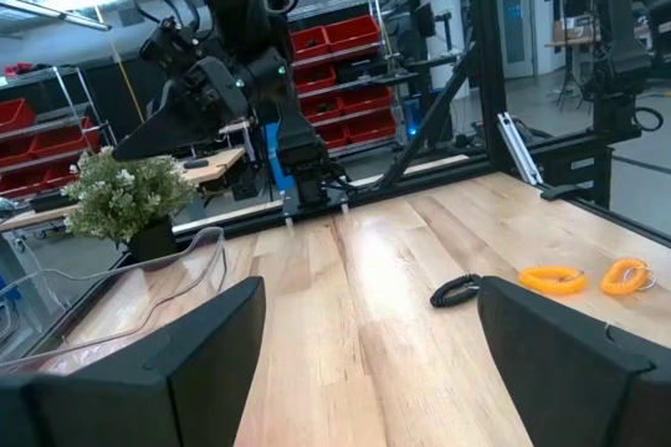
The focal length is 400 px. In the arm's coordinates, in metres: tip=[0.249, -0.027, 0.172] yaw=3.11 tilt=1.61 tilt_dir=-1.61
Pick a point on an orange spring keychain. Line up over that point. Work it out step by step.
Orange spring keychain: pixel (561, 279)
Going straight down, the gripper lands: below the image
Offset right in the image ~ 0.188 m
Offset up in the image ~ 0.278 m
Image right, in the arm's axes = (cos(yaw), sin(yaw)) = (cos(3.11), sin(3.11)) = (-1.000, 0.032)
Image up, in the arm's axes = (-sin(yaw), cos(yaw)) = (-0.032, -1.000)
Move = offset right * image right + offset up * image up = 0.188 * (-1.000, 0.032) + 0.278 * (-0.032, -1.000) = (-0.197, -0.272) m
Goal = tip + move = (0.249, -0.027) + (-0.197, -0.272) = (0.052, -0.299) m
Distance to move = sqrt((-0.197)**2 + (-0.272)**2) = 0.336 m
Lined up already (within 0.02 m)? 0.336 >= 0.02, so no
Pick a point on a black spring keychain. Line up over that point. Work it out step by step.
Black spring keychain: pixel (457, 291)
Going straight down, the gripper lands: below the image
Offset right in the image ~ 0.085 m
Offset up in the image ~ 0.291 m
Image right, in the arm's axes = (cos(yaw), sin(yaw)) = (cos(3.11), sin(3.11)) = (-1.000, 0.032)
Image up, in the arm's axes = (-sin(yaw), cos(yaw)) = (-0.032, -1.000)
Move = offset right * image right + offset up * image up = 0.085 * (-1.000, 0.032) + 0.291 * (-0.032, -1.000) = (-0.094, -0.288) m
Goal = tip + move = (0.249, -0.027) + (-0.094, -0.288) = (0.155, -0.315) m
Distance to move = sqrt((-0.094)**2 + (-0.288)**2) = 0.303 m
Lined up already (within 0.02 m)? 0.303 >= 0.02, so no
